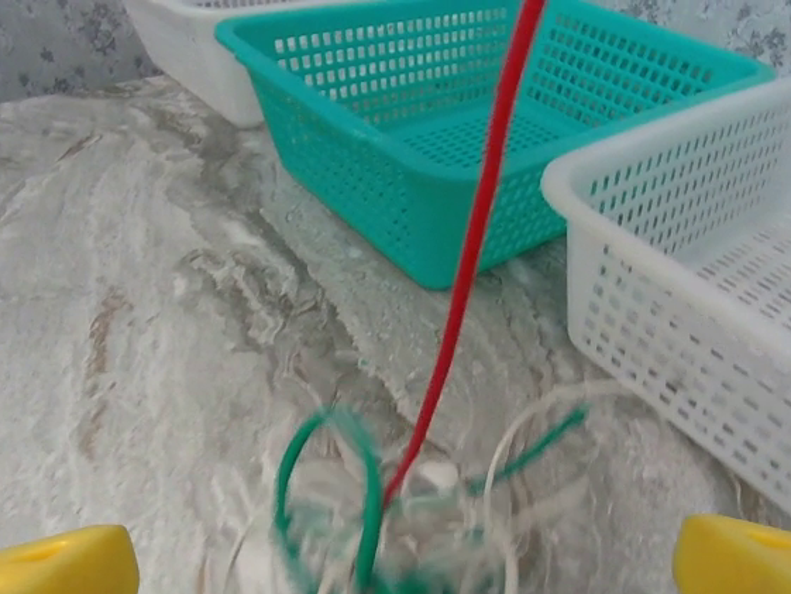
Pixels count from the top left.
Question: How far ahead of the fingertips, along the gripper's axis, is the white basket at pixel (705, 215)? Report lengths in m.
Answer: Counting only the direction the gripper points, the white basket at pixel (705, 215) is ahead of the jaw tips by 0.319 m.

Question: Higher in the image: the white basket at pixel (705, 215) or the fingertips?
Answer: The white basket at pixel (705, 215) is higher in the image.

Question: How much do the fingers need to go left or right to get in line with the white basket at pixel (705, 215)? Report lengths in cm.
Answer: Taken left-right from the claw, the white basket at pixel (705, 215) is located 21.8 cm right.

